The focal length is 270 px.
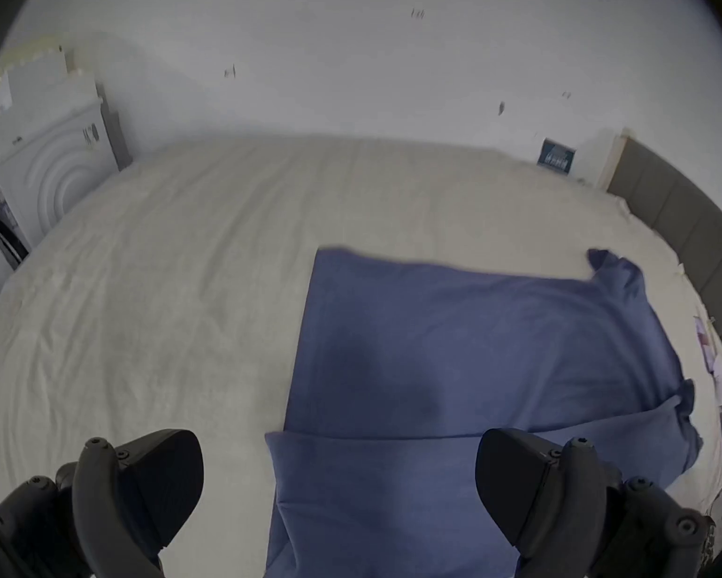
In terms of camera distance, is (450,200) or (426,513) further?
(450,200)

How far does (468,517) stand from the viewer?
0.15m

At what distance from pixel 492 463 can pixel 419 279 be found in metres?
0.26

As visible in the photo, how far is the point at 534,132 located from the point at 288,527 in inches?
49.44

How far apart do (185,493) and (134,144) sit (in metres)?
1.46

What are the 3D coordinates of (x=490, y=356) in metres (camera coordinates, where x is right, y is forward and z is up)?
(0.138, 0.256, -0.069)

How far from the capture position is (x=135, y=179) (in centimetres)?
57.6

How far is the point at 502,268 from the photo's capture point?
1.155 ft

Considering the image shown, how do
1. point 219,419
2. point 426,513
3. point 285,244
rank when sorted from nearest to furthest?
point 426,513
point 219,419
point 285,244

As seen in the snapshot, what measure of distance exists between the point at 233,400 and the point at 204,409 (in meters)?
0.03

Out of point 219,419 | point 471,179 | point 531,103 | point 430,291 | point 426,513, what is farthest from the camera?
point 531,103

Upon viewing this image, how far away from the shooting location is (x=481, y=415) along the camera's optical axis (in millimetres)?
213

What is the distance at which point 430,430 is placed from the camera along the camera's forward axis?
0.20m

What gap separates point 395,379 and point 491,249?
26.5 centimetres

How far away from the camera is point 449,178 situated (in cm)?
56.1

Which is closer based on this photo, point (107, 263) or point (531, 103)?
point (107, 263)

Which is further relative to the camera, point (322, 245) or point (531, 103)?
point (531, 103)

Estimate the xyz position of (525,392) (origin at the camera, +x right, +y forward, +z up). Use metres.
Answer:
(0.171, 0.229, -0.103)

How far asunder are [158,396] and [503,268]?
45.4 centimetres

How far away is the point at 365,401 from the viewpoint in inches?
8.58

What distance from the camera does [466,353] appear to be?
0.26 metres

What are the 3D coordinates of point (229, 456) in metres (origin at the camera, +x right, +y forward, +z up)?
(-0.108, 0.174, -0.140)

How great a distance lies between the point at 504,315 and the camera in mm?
293
